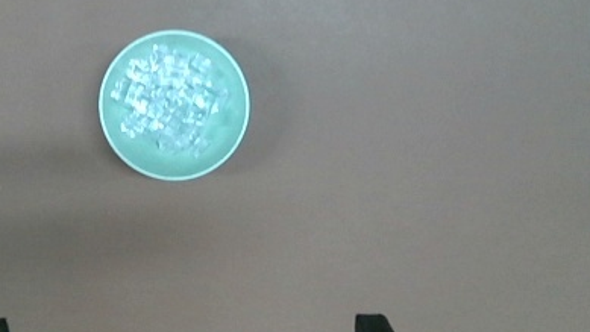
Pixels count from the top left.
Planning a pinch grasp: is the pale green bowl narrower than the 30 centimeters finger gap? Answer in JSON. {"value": true}
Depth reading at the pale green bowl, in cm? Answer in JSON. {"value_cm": 55.3}
